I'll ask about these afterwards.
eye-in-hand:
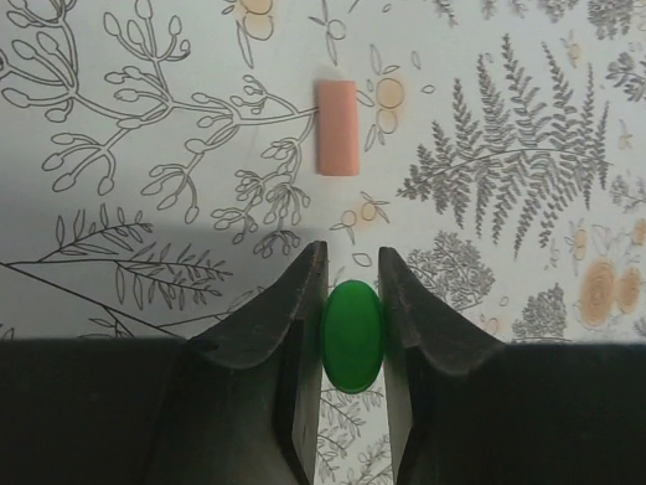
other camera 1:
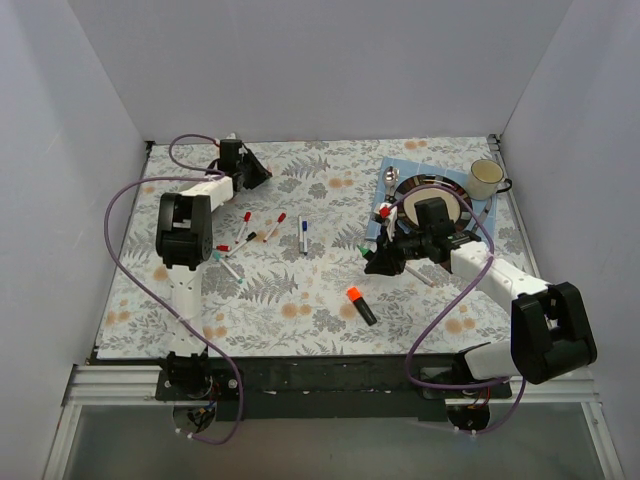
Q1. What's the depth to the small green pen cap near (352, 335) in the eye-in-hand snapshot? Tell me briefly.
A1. Looks like 111 millimeters.

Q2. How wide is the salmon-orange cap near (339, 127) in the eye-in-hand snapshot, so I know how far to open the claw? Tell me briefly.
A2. My estimate is 13 millimeters.

